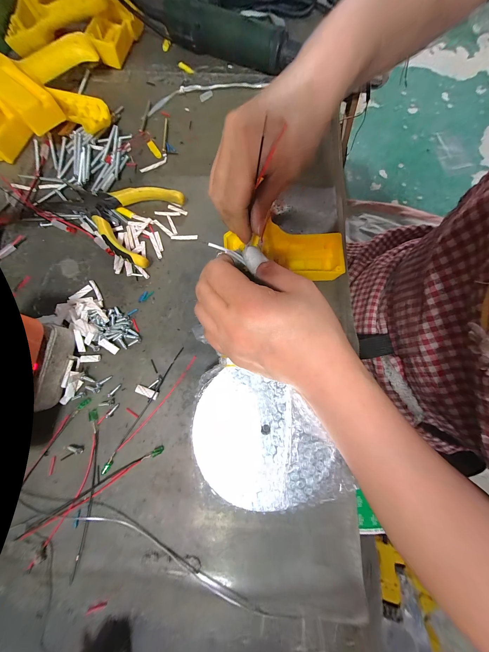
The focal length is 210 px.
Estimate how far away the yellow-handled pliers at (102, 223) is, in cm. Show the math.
Edge pixels: (43, 205), (149, 264)
Physical size across the line of sight ≈ 13.9 cm
Apparent size = √((149 − 43)² + (264 − 205)²) = 121 px
Depth = focal length × physical size / apparent size = 210 × 13.9 / 121 = 24.1 cm
